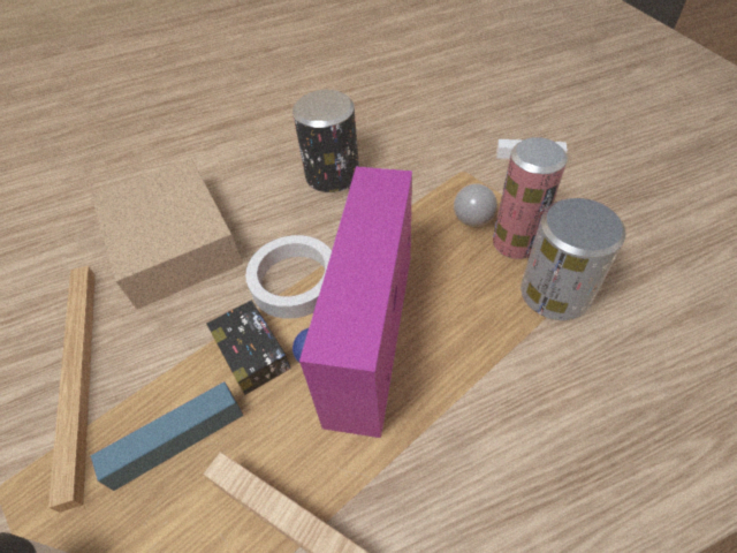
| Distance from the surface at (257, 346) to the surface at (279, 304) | 55 millimetres |
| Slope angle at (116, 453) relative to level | 0 degrees |
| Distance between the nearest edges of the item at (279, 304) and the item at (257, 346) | 7 millimetres |
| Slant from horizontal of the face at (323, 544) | 0 degrees |
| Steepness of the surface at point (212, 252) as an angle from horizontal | 90 degrees |
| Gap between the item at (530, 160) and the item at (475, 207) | 8 millimetres |
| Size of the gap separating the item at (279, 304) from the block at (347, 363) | 21 millimetres |
